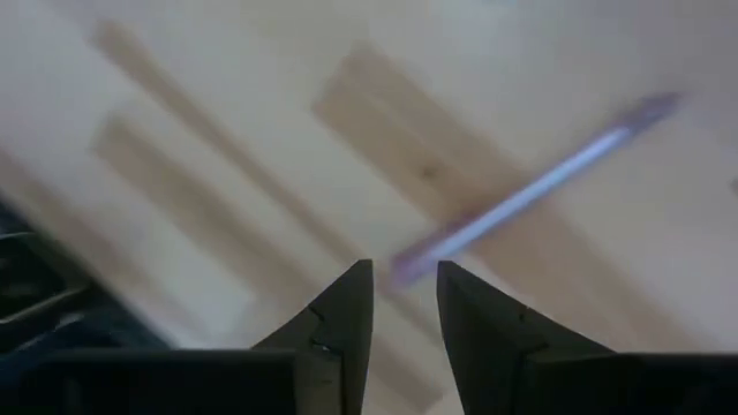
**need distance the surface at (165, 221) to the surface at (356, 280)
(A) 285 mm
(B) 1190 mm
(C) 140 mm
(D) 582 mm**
(C) 140 mm

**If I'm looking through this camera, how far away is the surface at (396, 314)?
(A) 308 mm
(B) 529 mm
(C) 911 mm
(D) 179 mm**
(D) 179 mm

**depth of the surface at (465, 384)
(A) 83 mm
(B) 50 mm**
(A) 83 mm

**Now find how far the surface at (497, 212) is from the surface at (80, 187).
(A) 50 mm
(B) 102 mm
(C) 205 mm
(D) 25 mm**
(C) 205 mm

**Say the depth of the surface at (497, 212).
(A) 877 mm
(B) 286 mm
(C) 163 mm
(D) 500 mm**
(C) 163 mm

